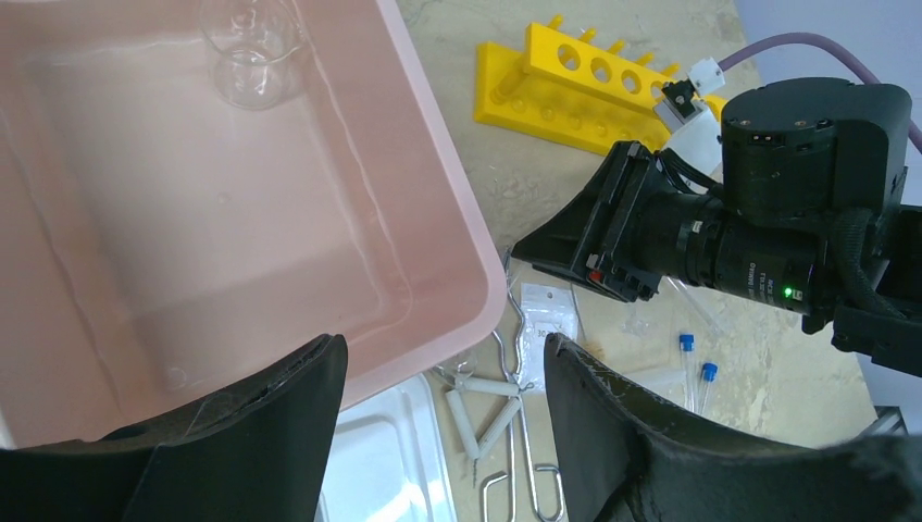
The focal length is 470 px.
Q: Determine how far the end effector tips are from the yellow holed rack at (564,81). [m]
A: The gap is 0.283 m.
Q: In 3D, how far are the fingertips from the pink tub at (222,231)? [m]
A: 0.242 m, roughly.
